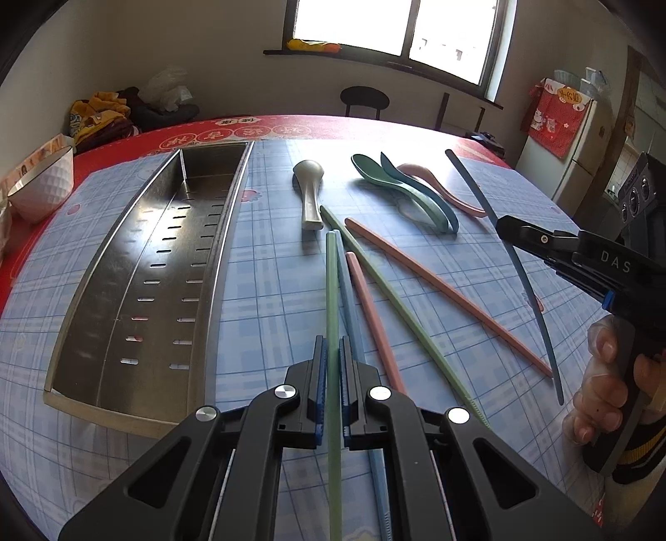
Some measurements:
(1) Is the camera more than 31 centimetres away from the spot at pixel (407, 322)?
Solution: no
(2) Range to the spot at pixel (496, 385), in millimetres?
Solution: approx. 132 millimetres
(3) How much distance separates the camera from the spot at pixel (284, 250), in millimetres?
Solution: approx. 192 millimetres
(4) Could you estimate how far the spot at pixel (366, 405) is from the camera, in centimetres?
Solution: approx. 7.7 centimetres
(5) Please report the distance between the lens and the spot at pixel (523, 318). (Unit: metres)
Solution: approx. 0.173 metres
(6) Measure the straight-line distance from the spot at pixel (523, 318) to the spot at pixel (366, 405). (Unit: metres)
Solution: approx. 0.182 metres
